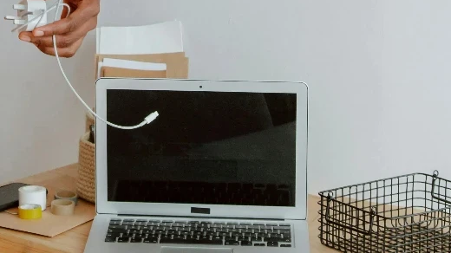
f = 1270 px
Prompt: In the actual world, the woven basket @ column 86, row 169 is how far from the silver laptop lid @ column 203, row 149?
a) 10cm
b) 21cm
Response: b

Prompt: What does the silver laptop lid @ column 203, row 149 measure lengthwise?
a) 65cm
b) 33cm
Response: b

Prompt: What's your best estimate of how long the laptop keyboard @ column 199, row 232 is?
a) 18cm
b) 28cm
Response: b

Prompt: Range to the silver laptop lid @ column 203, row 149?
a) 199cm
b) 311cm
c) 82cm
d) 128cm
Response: a

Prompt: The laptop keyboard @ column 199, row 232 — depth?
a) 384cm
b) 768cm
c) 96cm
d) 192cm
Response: d

